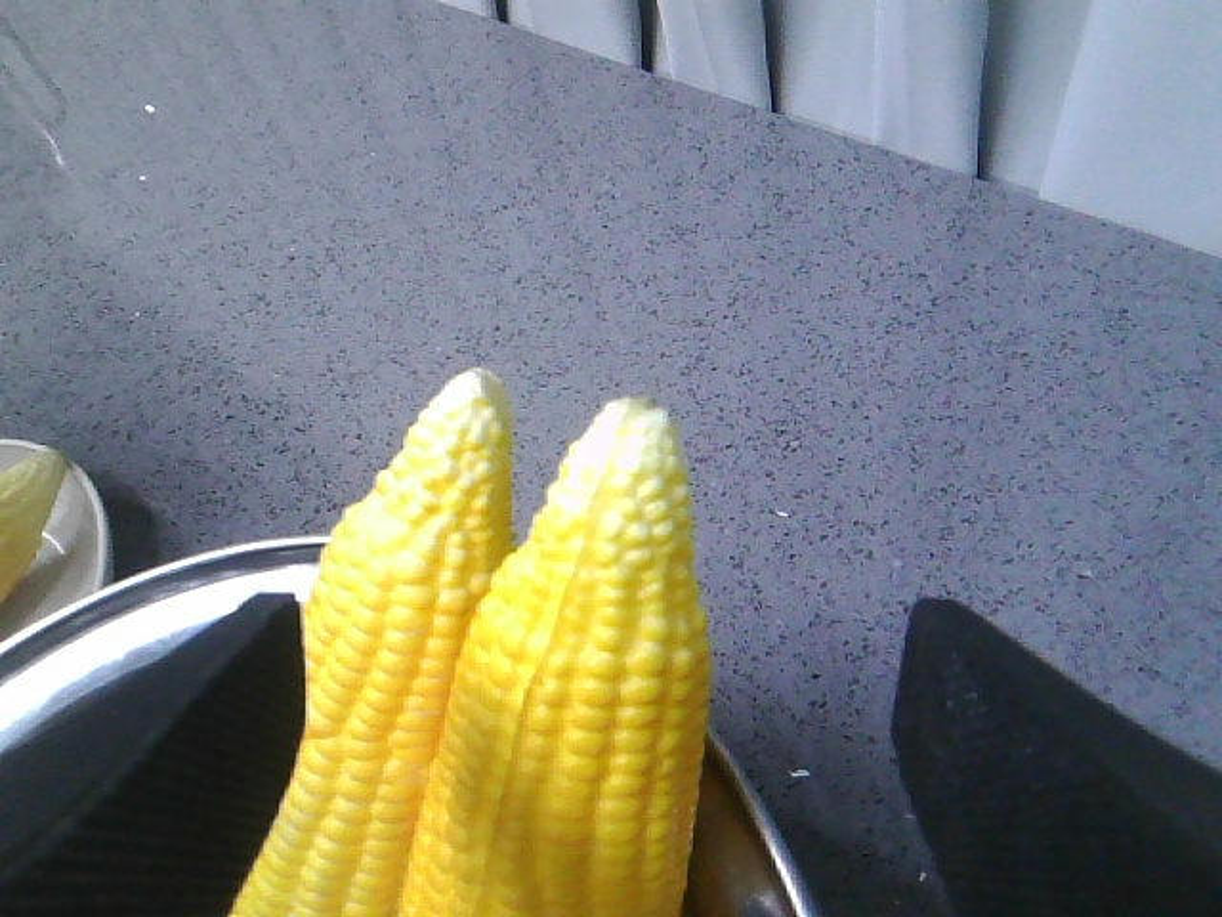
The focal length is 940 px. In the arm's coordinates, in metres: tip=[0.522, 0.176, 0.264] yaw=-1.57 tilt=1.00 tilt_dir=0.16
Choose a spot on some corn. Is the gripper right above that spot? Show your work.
Corn: at (558, 810)
Going straight down, the gripper lands at: (646, 730)
Gap right in the picture ≈ -0.014 m
Gap up in the picture ≈ -0.010 m
Picture right, in the arm's axes = (cos(yaw), sin(yaw)) = (cos(-1.57), sin(-1.57)) = (0.001, -1.000)
Picture up, in the arm's axes = (-sin(yaw), cos(yaw)) = (1.000, 0.001)
Move = gap right × picture right + gap up × picture up = -0.014 × (0.001, -1.000) + (-0.010) × (1.000, 0.001) = (-0.010, 0.014) m
Target = tip + move = (0.522, 0.176) + (-0.010, 0.014) = (0.512, 0.190) m
Length of the move = √((-0.010)² + 0.014²) = 0.017 m
Lined up (within 0.02 m)? 0.017 < 0.02, so yes
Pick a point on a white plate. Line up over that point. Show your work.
White plate: at (69, 568)
Going straight down, the gripper lands at: (646, 730)
Gap right in the picture ≈ -0.272 m
Gap up in the picture ≈ 0.135 m
Picture right, in the arm's axes = (cos(yaw), sin(yaw)) = (cos(-1.57), sin(-1.57)) = (0.001, -1.000)
Picture up, in the arm's axes = (-sin(yaw), cos(yaw)) = (1.000, 0.001)
Move = gap right × picture right + gap up × picture up = -0.272 × (0.001, -1.000) + 0.135 × (1.000, 0.001) = (0.135, 0.272) m
Target = tip + move = (0.522, 0.176) + (0.135, 0.272) = (0.657, 0.448) m
Length of the move = √(0.135² + 0.272²) = 0.304 m
Lined up before moving (within 0.02 m)? 0.304 ≥ 0.02, so no
